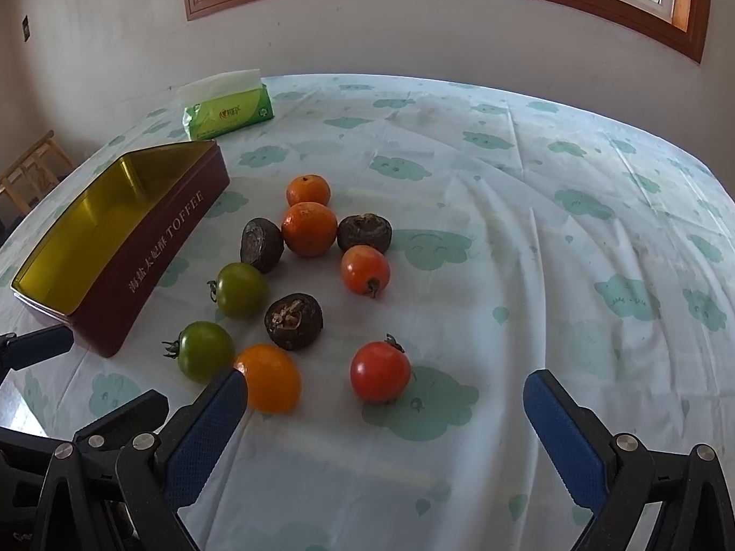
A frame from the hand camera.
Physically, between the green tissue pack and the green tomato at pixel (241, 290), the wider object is the green tissue pack.
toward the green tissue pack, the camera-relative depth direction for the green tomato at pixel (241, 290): farther
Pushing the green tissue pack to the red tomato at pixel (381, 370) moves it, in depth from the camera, closer
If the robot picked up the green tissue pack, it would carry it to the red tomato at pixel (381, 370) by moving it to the right in the frame.
